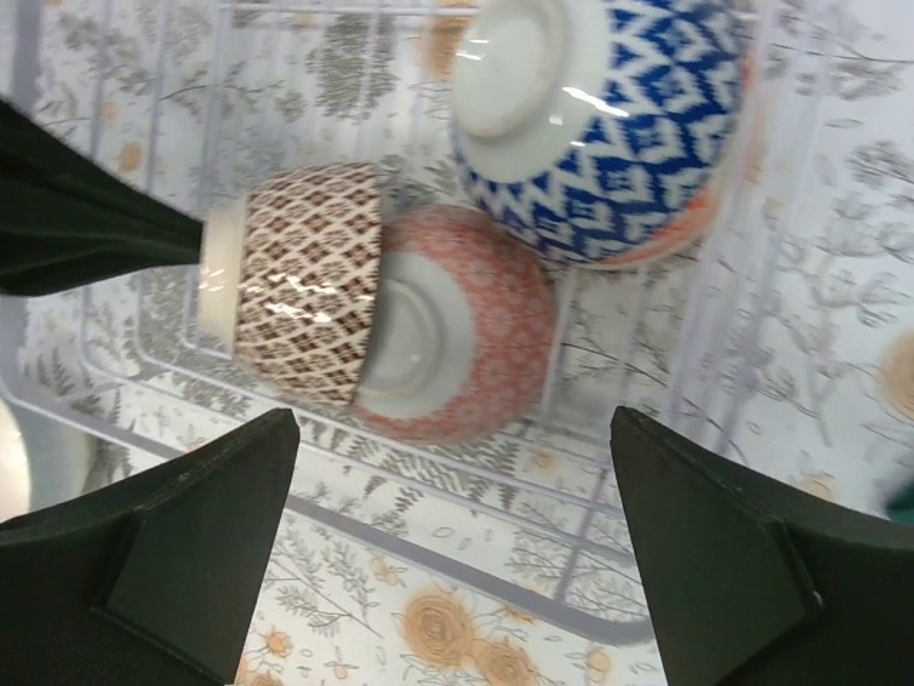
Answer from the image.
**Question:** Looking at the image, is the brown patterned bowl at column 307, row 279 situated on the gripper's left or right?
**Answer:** Left!

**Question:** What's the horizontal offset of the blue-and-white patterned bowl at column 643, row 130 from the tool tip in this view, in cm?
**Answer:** Close to 5.9 cm to the right.

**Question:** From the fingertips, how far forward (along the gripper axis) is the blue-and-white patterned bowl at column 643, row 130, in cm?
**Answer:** About 8.3 cm, forward only.

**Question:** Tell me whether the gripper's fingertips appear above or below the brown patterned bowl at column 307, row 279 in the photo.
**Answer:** The gripper's fingertips appear below the brown patterned bowl at column 307, row 279 in the photo.

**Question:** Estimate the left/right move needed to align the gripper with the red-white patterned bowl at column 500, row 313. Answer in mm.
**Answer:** Just about 18 mm to the right.

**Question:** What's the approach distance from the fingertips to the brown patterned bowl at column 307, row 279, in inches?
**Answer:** It's 2.7 in.

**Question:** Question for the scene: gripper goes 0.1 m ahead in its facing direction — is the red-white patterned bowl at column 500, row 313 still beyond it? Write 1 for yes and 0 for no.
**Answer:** 0

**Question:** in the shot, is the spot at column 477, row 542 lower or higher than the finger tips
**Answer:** The spot at column 477, row 542 is lower in the shot.

